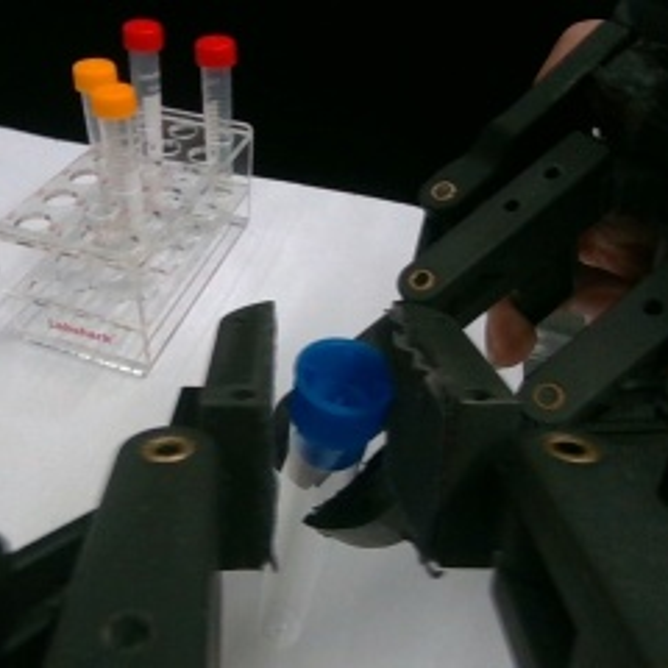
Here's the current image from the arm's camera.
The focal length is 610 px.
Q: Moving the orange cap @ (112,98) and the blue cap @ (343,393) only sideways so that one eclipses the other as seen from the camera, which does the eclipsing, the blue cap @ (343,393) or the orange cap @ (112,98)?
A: The blue cap
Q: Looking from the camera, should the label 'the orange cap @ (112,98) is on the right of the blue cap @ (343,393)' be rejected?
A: Yes
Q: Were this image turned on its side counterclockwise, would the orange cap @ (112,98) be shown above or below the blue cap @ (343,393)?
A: Below
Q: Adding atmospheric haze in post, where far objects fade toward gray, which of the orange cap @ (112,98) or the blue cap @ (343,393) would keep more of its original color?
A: The blue cap
